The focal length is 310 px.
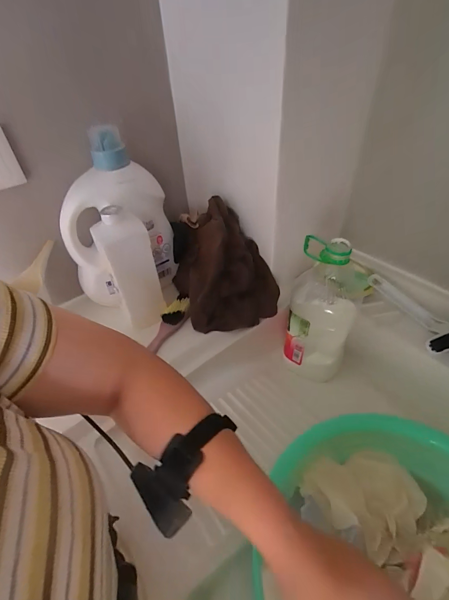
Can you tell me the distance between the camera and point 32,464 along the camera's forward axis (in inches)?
8.29

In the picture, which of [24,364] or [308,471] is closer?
[24,364]

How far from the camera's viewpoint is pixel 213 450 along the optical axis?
0.991ft

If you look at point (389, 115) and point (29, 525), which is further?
point (389, 115)

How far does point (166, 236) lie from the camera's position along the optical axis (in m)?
0.630

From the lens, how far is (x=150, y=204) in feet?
1.850

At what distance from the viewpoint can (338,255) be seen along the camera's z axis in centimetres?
48.5

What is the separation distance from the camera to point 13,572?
6.49 inches

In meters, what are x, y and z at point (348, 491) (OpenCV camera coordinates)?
(0.169, 0.262, 0.425)

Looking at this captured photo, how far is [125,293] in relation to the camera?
568 mm

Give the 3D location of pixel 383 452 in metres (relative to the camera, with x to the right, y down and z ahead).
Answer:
(0.235, 0.225, 0.460)

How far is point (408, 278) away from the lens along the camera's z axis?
62.9 centimetres

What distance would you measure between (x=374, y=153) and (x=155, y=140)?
45.8cm

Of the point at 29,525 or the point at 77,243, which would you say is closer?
the point at 29,525

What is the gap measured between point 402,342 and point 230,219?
0.395 m

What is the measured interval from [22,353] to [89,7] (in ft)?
1.528

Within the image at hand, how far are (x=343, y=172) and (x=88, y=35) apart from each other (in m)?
0.546

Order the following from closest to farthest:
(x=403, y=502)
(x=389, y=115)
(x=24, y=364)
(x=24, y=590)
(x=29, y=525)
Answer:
(x=24, y=590), (x=29, y=525), (x=24, y=364), (x=403, y=502), (x=389, y=115)

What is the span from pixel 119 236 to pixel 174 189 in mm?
290

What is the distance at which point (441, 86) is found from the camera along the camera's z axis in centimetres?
52.1

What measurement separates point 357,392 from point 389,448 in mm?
135

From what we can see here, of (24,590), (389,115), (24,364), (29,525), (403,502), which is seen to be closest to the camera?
(24,590)

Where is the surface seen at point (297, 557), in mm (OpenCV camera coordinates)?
(60, 214, 259)
